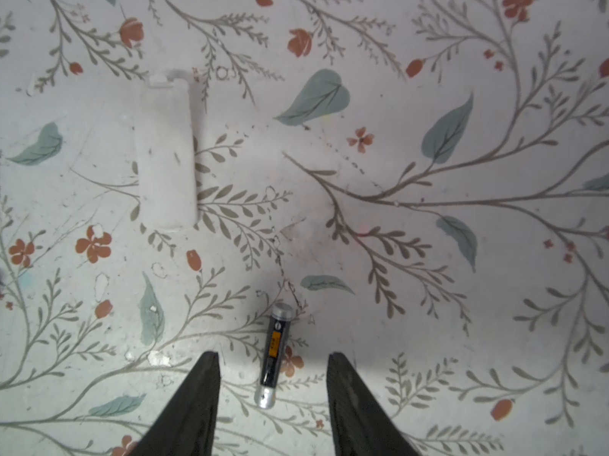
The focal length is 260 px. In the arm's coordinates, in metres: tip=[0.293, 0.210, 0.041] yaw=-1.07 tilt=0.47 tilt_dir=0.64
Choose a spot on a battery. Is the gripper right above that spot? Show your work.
Battery: pixel (282, 314)
Spot straight below the gripper: (273, 345)
Gap right in the picture ≈ 0.004 m
Gap up in the picture ≈ 0.013 m
Picture right, in the arm's axes = (cos(yaw), sin(yaw)) = (cos(-1.07), sin(-1.07)) = (0.480, -0.877)
Picture up, in the arm's axes = (-sin(yaw), cos(yaw)) = (0.877, 0.480)
Move = gap right × picture right + gap up × picture up = 0.004 × (0.480, -0.877) + 0.013 × (0.877, 0.480) = (0.013, 0.003) m
Target = tip + move = (0.293, 0.210) + (0.013, 0.003) = (0.306, 0.213) m
Length of the move = √(0.013² + 0.003²) = 0.013 m
Lined up (within 0.02 m)? 0.013 < 0.02, so yes
